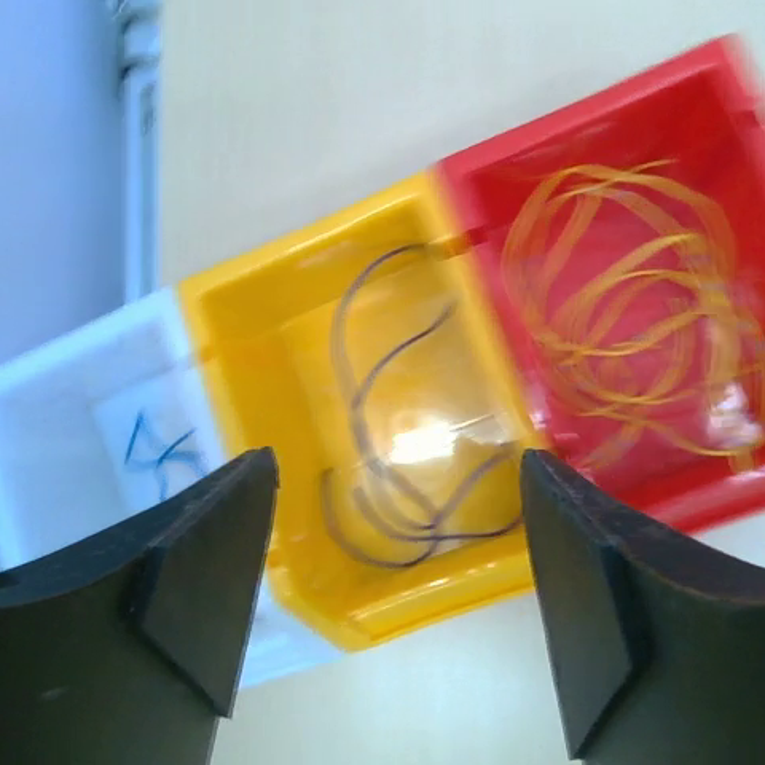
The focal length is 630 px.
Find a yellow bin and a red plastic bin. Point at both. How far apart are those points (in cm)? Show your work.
Yellow bin: pixel (437, 426), depth ≈ 31.7 cm
Red plastic bin: pixel (695, 110), depth ≈ 24.6 cm
Offset in the image plane ≈ 16.4 cm
Depth offset = 31.7 - 24.6 = 7.1 cm
Distance = √(offset in the image plane² + depth offset²) = √(16.4² + 7.1²) = 17.9 cm
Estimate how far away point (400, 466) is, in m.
0.32
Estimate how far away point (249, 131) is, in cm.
35.1
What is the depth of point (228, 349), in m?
0.27
